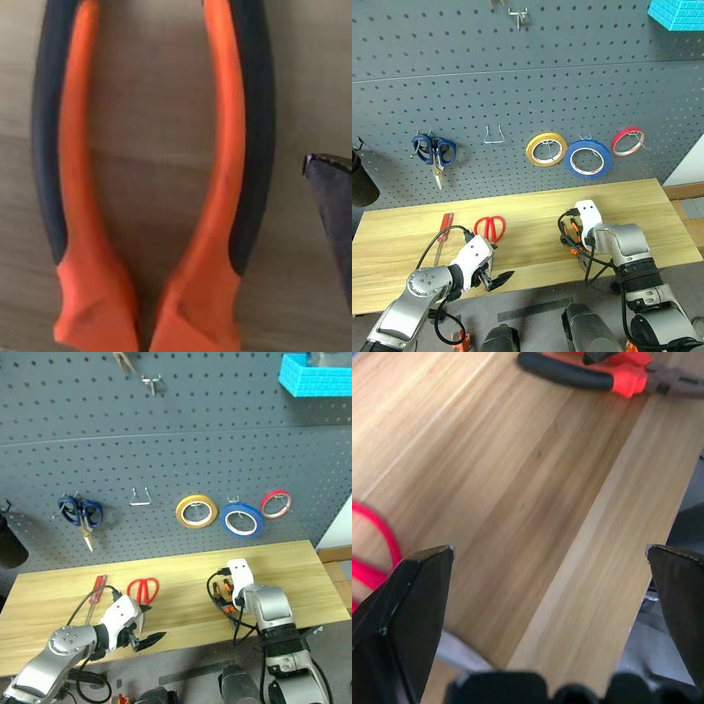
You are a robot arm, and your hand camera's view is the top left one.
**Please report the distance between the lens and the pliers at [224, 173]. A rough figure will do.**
13 centimeters

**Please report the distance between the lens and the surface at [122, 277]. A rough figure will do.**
13 centimeters

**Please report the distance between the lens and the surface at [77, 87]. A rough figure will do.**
13 centimeters

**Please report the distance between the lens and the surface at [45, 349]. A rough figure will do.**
15 centimeters

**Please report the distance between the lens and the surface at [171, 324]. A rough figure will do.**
13 centimeters

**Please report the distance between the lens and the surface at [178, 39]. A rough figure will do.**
14 centimeters

